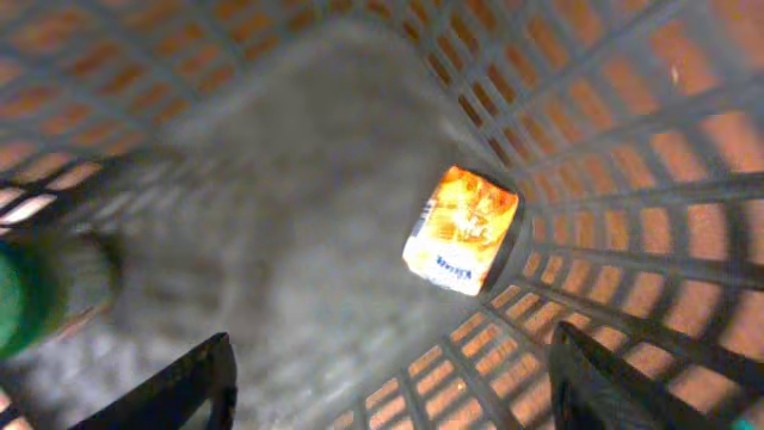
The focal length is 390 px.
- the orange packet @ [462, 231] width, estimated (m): 0.056
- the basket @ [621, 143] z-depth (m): 0.170
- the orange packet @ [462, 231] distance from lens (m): 0.260
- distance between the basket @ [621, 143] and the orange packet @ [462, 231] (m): 0.112
